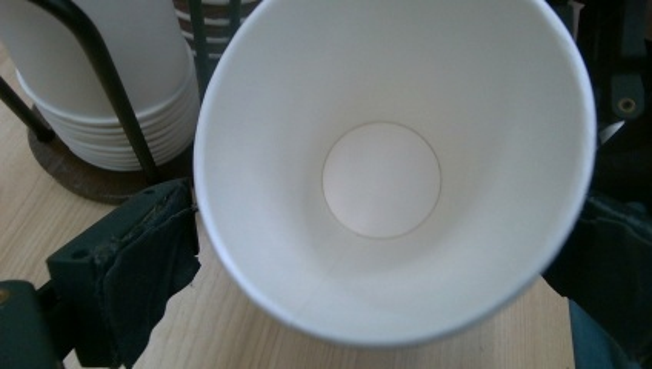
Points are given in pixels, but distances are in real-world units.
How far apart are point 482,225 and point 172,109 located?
14.8 centimetres

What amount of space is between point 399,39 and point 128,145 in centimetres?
13.8

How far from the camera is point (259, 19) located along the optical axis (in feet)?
0.294

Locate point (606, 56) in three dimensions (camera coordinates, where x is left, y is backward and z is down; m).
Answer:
(-0.103, -0.122, -0.047)

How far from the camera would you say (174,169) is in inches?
7.57

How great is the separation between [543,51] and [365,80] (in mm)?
56

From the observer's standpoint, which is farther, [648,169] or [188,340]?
[648,169]

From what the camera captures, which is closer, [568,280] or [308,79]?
[568,280]

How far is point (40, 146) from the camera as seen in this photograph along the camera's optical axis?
18.2 cm

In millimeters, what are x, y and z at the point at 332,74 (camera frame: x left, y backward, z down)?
(-2, -113, -37)

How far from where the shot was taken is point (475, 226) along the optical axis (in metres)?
0.099

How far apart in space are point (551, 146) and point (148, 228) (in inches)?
3.73

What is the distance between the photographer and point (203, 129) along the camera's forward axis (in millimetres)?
89

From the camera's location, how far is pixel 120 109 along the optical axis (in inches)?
5.06

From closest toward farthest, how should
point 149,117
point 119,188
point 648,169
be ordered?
point 149,117 → point 119,188 → point 648,169

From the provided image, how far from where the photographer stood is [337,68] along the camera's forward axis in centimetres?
11.2

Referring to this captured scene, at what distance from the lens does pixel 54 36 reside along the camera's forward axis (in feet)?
0.377
